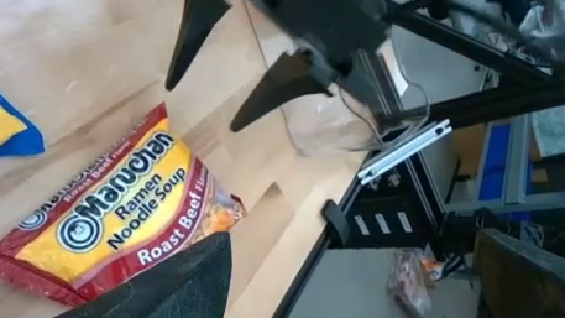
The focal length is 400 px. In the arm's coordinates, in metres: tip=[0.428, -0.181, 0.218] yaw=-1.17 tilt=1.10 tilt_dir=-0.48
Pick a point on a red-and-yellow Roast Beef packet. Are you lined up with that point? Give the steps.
Red-and-yellow Roast Beef packet: at (103, 222)
Where the gripper would land if lowered straight down: (36, 266)
Gap right in the picture ~ 0.027 m
Gap up in the picture ~ 0.027 m
Picture right, in the arm's axes = (cos(yaw), sin(yaw)) = (cos(-1.17), sin(-1.17)) = (0.390, -0.921)
Picture up, in the arm's axes = (-sin(yaw), cos(yaw)) = (0.921, 0.390)
Move = gap right * picture right + gap up * picture up = 0.027 * (0.390, -0.921) + 0.027 * (0.921, 0.390) = (0.035, -0.014) m
New position = tip + move = (0.428, -0.181) + (0.035, -0.014) = (0.463, -0.195) m
Distance to move = sqrt(0.035**2 + (-0.014)**2) = 0.038 m
Lined up (within 0.02 m)? 0.038 >= 0.02, so no
